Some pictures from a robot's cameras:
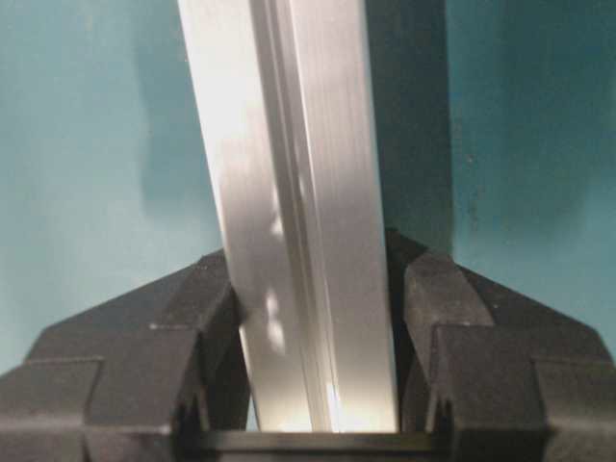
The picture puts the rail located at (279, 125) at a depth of 11.2 centimeters.
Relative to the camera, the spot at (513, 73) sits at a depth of 15.3 centimeters.
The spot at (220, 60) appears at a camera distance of 10.8 centimeters.
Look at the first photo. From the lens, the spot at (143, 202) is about 17.0 centimeters away.
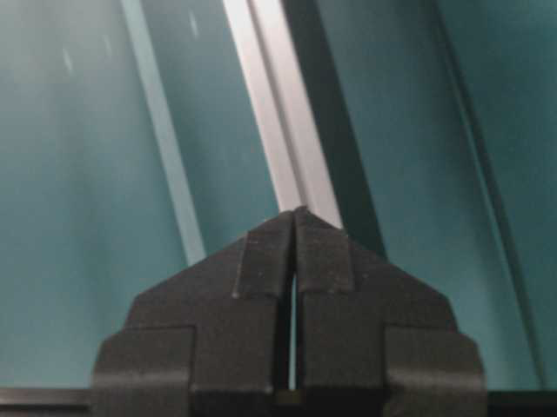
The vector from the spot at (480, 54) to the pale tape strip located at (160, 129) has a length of 20.6 centimeters.
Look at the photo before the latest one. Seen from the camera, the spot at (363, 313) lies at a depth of 12.1 centimeters.
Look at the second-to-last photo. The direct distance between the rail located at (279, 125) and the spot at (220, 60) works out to 1.5 centimeters.
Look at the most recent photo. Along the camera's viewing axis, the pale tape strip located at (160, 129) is 36.4 centimeters out.
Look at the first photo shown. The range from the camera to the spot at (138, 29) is 15.2 centimeters.
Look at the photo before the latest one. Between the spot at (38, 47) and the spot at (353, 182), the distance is 9.3 centimeters.
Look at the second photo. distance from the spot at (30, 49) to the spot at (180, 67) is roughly 10.4 centimeters
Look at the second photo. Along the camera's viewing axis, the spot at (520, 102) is 34.4 centimeters out.
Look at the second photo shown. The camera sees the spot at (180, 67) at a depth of 36.4 centimeters.
